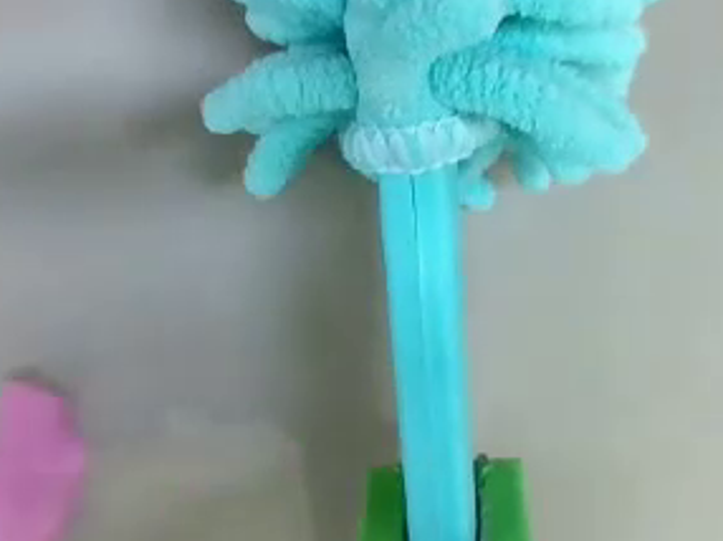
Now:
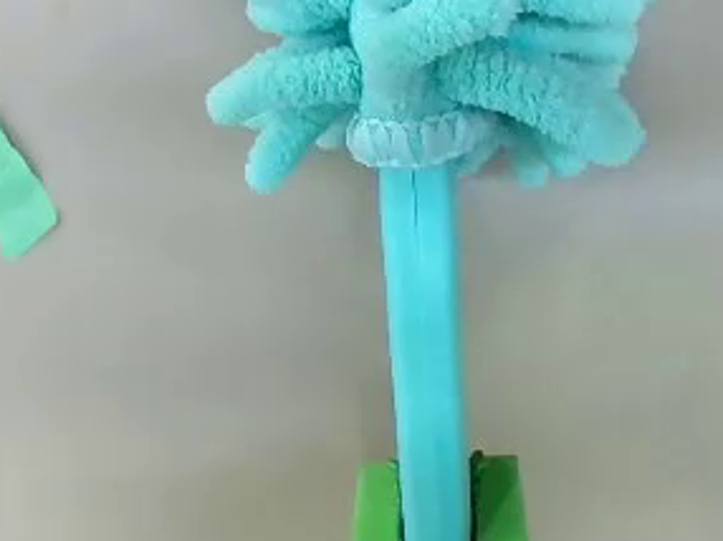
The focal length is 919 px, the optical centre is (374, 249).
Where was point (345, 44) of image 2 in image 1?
moved
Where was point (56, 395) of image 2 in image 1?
out of view
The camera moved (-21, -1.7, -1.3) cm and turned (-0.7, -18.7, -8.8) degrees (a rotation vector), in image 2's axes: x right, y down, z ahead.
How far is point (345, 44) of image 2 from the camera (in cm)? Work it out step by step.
Same point in image 1: it moved, so can't triangulate
Depth by eye ≈ 12.3 cm
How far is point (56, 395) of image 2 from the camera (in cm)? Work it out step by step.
Same point in image 1: out of view, so can't triangulate
Depth by eye ≈ 20.8 cm
